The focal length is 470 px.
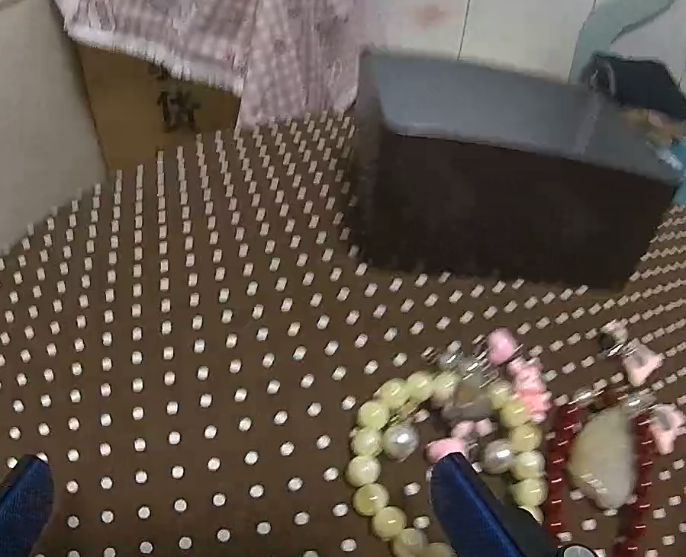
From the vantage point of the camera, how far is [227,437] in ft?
0.466

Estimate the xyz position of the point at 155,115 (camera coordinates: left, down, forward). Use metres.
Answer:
(0.375, -0.352, 0.892)

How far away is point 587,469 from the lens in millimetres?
139

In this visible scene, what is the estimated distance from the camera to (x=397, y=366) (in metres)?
0.169

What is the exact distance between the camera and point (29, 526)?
78 millimetres

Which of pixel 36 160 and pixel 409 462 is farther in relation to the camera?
pixel 36 160

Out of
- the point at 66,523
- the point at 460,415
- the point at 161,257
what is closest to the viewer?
the point at 66,523

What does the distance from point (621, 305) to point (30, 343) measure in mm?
270

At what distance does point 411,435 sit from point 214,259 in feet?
0.367

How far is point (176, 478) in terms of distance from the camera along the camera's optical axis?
12.9 centimetres

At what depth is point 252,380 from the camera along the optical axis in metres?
0.158

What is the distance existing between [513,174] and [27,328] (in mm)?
202

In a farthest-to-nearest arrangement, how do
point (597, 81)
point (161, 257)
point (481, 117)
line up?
1. point (597, 81)
2. point (161, 257)
3. point (481, 117)

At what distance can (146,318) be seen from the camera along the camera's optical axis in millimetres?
172

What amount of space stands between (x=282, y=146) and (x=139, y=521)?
8.42 inches

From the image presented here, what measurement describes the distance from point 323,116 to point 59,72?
77.6 centimetres

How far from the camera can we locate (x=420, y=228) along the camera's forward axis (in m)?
0.188

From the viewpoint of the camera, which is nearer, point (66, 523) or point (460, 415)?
point (66, 523)

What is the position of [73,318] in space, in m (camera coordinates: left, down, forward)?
(0.108, 0.015, 0.168)

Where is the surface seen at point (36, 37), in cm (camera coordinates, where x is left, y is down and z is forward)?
(54.1, -48.1, 66.8)

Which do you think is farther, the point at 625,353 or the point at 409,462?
the point at 625,353

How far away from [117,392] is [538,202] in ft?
0.575

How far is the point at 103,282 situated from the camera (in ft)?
0.605
